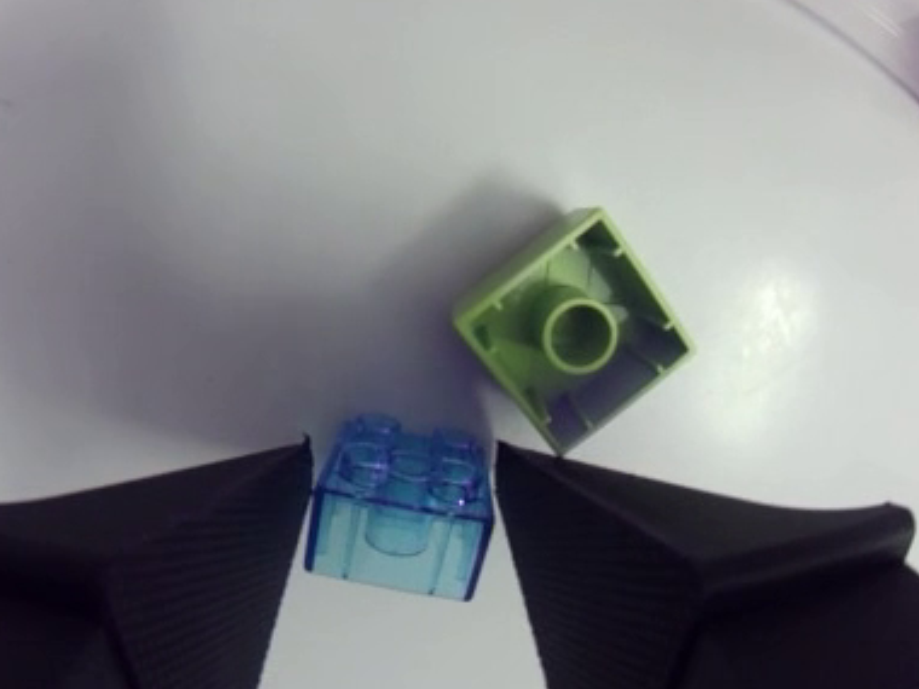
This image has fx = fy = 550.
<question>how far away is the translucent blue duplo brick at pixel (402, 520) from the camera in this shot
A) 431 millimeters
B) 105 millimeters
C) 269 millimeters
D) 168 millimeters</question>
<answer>B</answer>
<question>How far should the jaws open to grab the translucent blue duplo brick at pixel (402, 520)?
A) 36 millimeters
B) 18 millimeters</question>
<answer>A</answer>
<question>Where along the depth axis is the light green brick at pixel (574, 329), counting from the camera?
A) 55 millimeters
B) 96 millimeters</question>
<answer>B</answer>
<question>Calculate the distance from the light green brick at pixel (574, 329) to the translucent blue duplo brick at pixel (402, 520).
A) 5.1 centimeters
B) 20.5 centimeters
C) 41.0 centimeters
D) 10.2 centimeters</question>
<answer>A</answer>
